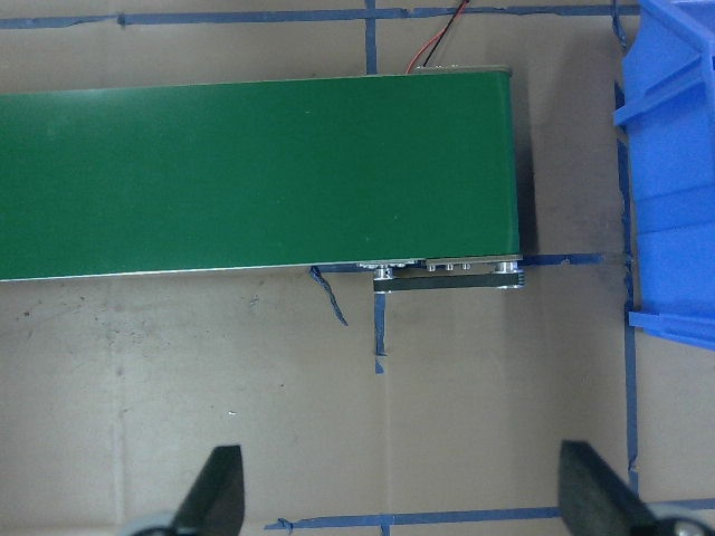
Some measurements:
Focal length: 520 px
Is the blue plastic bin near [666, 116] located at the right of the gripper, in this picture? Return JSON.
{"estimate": true}
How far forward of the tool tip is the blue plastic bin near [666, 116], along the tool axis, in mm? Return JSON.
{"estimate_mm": 283}
